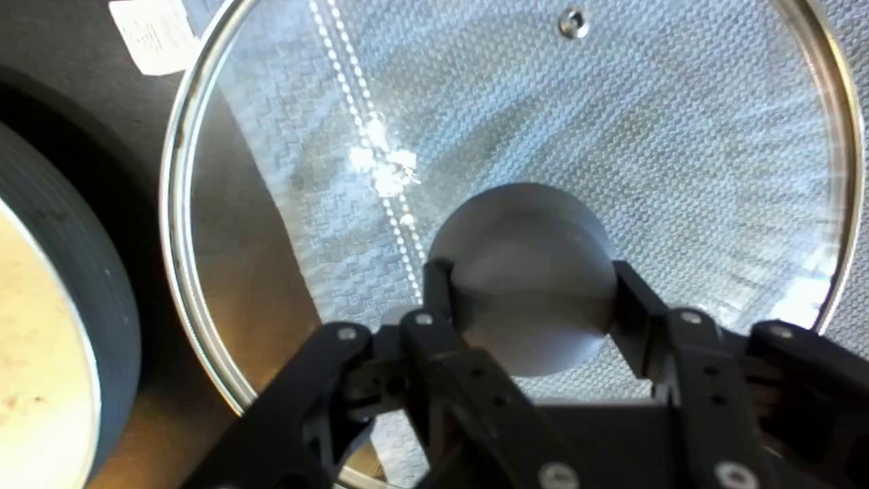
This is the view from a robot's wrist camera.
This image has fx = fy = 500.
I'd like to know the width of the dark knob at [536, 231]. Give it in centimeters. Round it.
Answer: Looks like 5 centimeters.
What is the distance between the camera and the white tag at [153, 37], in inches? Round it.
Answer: It's roughly 9 inches from the lens.
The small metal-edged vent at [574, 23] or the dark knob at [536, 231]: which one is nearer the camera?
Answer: The dark knob is closest.
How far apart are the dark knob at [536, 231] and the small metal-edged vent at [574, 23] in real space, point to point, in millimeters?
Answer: Around 145 millimeters, point to point.
